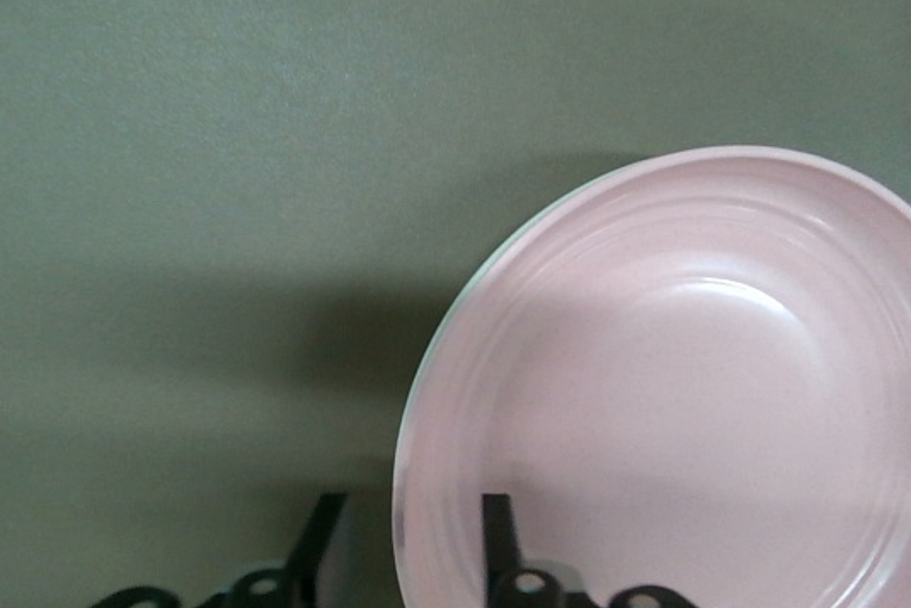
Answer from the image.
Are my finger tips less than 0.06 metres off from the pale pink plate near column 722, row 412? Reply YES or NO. NO
